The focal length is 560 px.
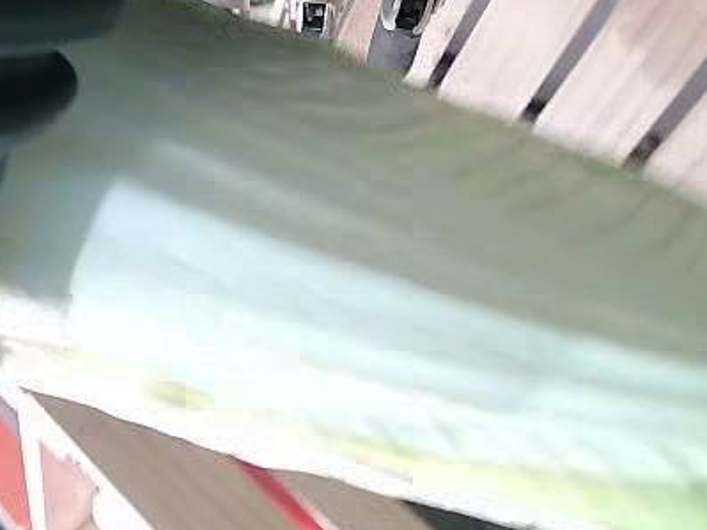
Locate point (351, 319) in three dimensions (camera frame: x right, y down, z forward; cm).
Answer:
(0.0, 0.8, 8.3)

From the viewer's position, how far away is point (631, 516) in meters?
0.094

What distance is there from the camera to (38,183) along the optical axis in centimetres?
7.4

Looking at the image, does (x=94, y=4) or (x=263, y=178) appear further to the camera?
(x=263, y=178)

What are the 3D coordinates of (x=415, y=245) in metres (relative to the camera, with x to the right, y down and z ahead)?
(0.009, -0.003, 0.085)

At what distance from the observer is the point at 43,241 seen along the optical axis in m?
0.076

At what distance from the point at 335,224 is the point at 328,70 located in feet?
0.097

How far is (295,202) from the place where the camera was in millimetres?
81

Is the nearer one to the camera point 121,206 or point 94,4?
point 94,4

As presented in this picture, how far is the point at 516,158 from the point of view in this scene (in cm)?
9.6

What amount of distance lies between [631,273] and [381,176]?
0.041m

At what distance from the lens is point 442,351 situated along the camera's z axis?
8.5 cm

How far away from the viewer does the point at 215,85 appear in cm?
8.5

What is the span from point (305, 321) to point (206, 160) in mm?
28

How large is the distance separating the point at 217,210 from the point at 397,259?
0.027 m

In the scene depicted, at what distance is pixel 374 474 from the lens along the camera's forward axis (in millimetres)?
98

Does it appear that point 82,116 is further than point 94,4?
Yes

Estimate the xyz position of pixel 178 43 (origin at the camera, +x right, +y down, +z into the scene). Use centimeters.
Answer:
(-2.8, -3.6, 8.7)

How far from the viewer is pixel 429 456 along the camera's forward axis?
91 mm

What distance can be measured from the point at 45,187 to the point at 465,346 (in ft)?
0.212
